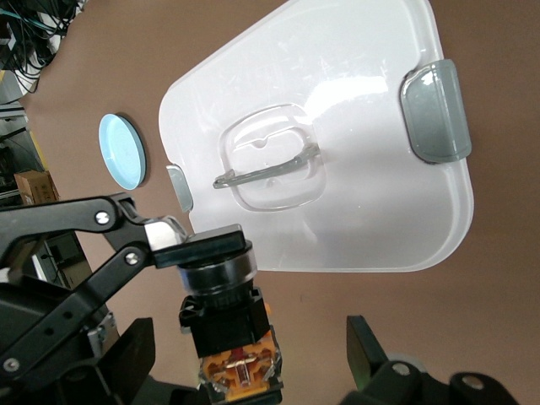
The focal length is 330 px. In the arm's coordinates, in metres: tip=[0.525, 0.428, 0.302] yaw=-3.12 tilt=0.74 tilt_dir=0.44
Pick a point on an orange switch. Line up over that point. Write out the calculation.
Orange switch: at (234, 337)
Where the gripper would land: (371, 222)
Gap right in the image ≈ -0.010 m
Gap up in the image ≈ -0.014 m
Image right, in the arm's axes = (cos(yaw), sin(yaw)) = (cos(-3.12), sin(-3.12)) = (-1.000, -0.022)
Image up, in the arm's axes = (-sin(yaw), cos(yaw)) = (0.022, -1.000)
Move = gap right * image right + gap up * image up = -0.010 * (-1.000, -0.022) + (-0.014) * (0.022, -1.000) = (0.010, 0.014) m
New position = tip + move = (0.525, 0.428) + (0.010, 0.014) = (0.535, 0.442) m
Length of the move = sqrt(0.010^2 + 0.014^2) = 0.017 m
Lined up before the move (within 0.02 m)? 0.017 < 0.02, so yes
